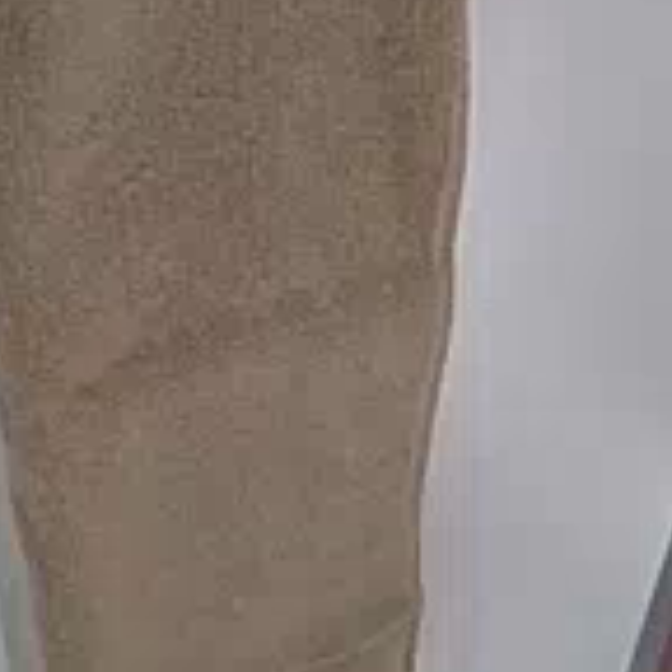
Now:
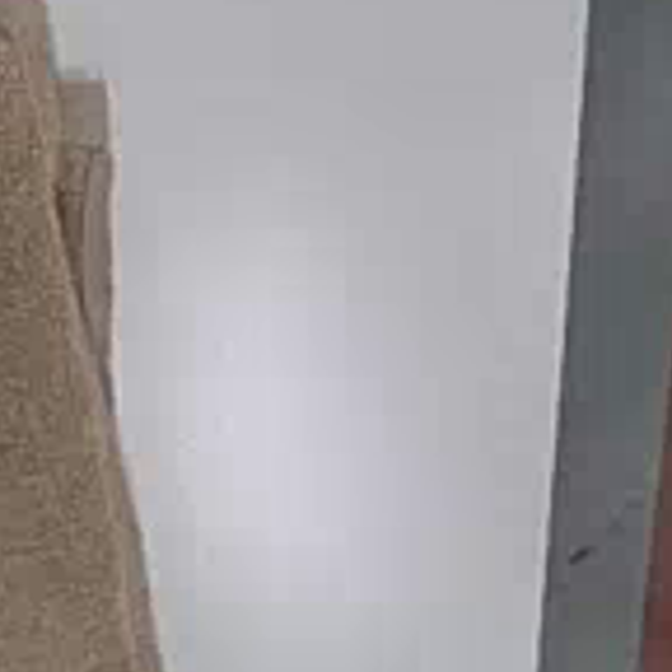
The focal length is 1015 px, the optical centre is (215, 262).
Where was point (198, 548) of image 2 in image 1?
[485, 183]
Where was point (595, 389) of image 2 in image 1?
out of view
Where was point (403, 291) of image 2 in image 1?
out of view
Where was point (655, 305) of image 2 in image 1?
out of view
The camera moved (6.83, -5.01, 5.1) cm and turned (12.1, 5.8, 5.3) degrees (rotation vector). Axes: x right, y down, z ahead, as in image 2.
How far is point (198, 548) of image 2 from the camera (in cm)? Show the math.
Same point in image 1: (485, 183)
Lens distortion: small
Corrected for the turn = (485, 183) rotated by (-12.1, -5.8, -5.3) degrees = (380, 378)
Disparity in x = 380 - 198 = 182 px
Pixels from centre = 380 - 215 = 165 px
Depth = (focal length × move right - pixels from centre × move ahead) / disparity = (1015 × 6.83 - 165 × 5.1) / 182 = (6932.45 - 841.5) / 182 = 6090.95 / 182 = 33.5 cm
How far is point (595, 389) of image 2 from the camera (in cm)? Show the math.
Same point in image 1: out of view, so can't triangulate
Depth by eye ≈ 199.0 cm
